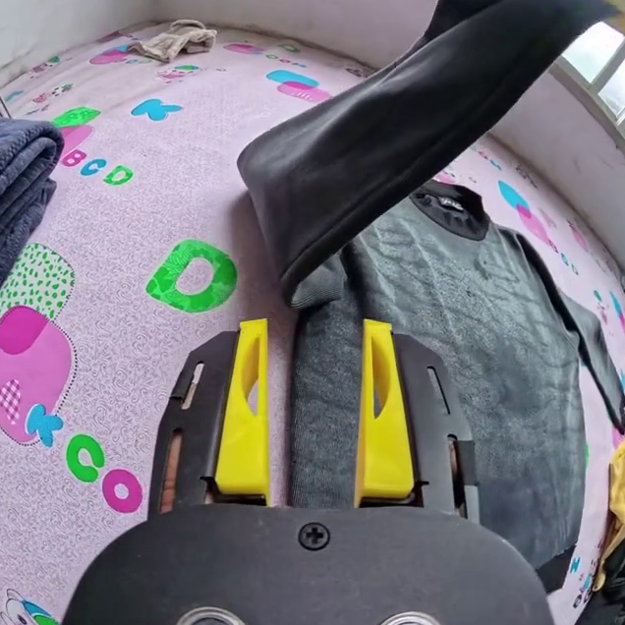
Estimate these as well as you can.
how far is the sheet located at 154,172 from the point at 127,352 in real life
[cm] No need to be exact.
30 cm
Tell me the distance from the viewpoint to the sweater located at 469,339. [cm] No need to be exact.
38 cm
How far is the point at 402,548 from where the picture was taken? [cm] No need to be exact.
4 cm
